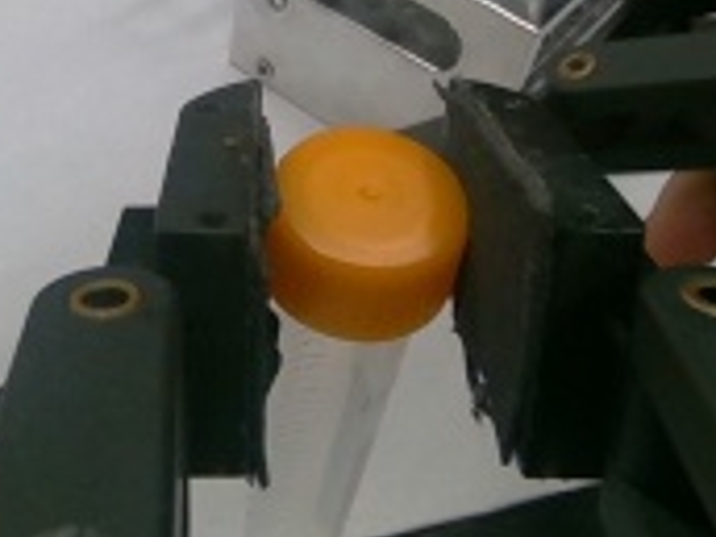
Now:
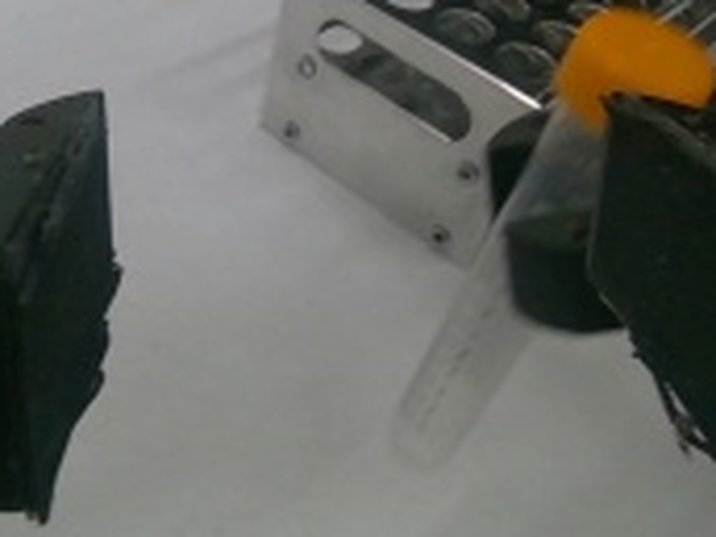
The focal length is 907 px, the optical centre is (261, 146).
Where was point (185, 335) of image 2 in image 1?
hidden
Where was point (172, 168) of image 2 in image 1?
[137, 119]
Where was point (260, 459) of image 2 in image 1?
hidden
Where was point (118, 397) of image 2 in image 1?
hidden
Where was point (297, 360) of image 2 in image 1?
hidden
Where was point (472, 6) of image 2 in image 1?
out of view
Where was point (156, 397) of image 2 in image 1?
hidden
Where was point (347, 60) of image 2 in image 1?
out of view
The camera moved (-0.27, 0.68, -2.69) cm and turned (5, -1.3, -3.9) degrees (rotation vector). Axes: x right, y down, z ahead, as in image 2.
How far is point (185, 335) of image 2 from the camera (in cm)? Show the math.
Same point in image 1: hidden, so can't triangulate
Depth ≈ 27.7 cm
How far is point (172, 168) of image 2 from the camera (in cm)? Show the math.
Same point in image 1: (137, 119)
Lens distortion: small
Without the rotation = (137, 119) rotated by (-5, 1.3, 3.9) degrees = (157, 190)
Disparity in y = 190 − 168 = 22 px
Pixels from centre = 190 − 146 = 44 px
Depth = (focal length × move down − pixels from centre × move ahead) / disparity = (907 × 0.68 − 44 × (-2.69)) / 22 = (616.76 − (-118.36)) / 22 = 735.12 / 22 = 33.4 cm
